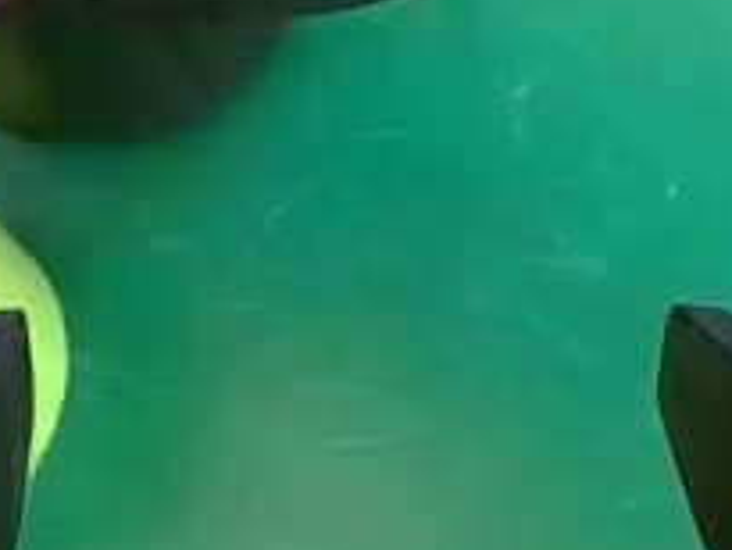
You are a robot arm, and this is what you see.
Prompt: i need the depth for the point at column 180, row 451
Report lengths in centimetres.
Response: 35.9

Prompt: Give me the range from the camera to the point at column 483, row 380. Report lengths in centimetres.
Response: 34.7

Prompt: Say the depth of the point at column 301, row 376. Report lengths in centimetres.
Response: 35.8

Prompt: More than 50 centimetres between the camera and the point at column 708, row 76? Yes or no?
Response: no

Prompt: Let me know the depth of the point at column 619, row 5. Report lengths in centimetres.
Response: 36.8

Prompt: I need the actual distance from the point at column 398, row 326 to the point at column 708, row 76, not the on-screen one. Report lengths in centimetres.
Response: 12.0

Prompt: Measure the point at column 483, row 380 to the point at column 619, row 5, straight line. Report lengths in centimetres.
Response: 12.5

